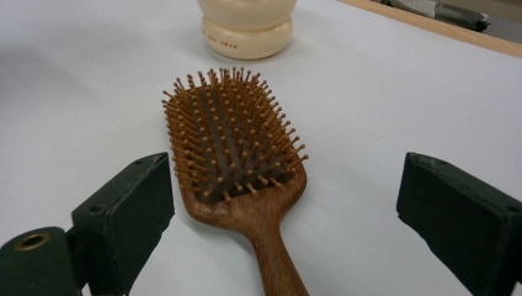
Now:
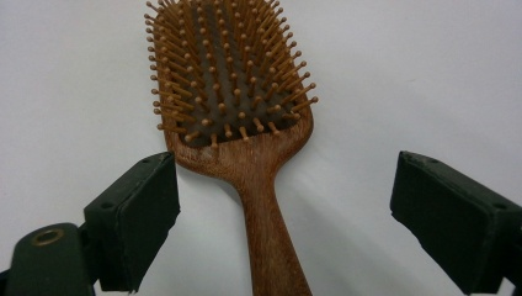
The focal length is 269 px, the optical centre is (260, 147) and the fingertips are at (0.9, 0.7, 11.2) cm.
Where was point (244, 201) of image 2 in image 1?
[255, 246]
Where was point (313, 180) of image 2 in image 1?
[312, 226]
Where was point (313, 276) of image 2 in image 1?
out of view
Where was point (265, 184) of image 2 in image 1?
[272, 230]
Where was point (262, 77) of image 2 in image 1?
[261, 142]
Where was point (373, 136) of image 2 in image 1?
[358, 184]
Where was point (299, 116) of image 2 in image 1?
[295, 170]
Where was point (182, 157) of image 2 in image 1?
[200, 212]
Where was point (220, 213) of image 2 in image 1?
[234, 262]
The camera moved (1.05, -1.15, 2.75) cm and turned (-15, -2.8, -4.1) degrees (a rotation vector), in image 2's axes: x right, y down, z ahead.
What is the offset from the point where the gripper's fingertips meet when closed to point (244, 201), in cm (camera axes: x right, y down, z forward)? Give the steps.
Same point in image 1: (255, 246)
Lens distortion: small
With the camera's turn undone = (255, 246) rotated by (15, 2.8, 4.1) degrees = (264, 171)
Disparity in y = 171 − 201 = -30 px
Pixels from centre = 171 − 147 = 24 px
Depth = (focal length × move down − pixels from centre × move ahead) / disparity = (269 × (-1.15) − 24 × 2.75) / (-30) = (-309.35 − 66) / (-30) = -375.35 / (-30) = 12.5 cm
Right of the camera = (x − centre x) × depth / focal length = (244 − 260) × 12.5 / 269 = -0.7 cm
Down from the camera = (y − centre y) × depth / focal length = (201 − 147) × 12.5 / 269 = 2.5 cm
From the fingertips = (right, down, depth) − fingertips = (-0.7, 2.5, 12.5) − (0.9, 0.7, 11.2) = (-1.6, 1.8, 1.3) cm
Would the fingertips close on that exact spot? no
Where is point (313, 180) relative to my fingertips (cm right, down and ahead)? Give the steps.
Same point in image 1: (312, 226)
Lens distortion: small
With the camera's turn undone = (312, 226) rotated by (15, 2.8, 4.1) degrees = (320, 158)
Disparity in y = 158 − 180 = -22 px
Pixels from centre = 158 − 147 = 11 px
Depth = (focal length × move down − pixels from centre × move ahead) / disparity = (269 × (-1.15) − 11 × 2.75) / (-22) = (-309.35 − 30.25) / (-22) = -339.6 / (-22) = 15.4 cm
Right of the camera = (x − centre x) × depth / focal length = (313 − 260) × 15.4 / 269 = 3.0 cm
Down from the camera = (y − centre y) × depth / focal length = (180 − 147) × 15.4 / 269 = 1.9 cm
From the fingertips = (right, down, depth) − fingertips = (3.0, 1.9, 15.4) − (0.9, 0.7, 11.2) = (2.1, 1.2, 4.2) cm
Would the fingertips close on that exact spot? no
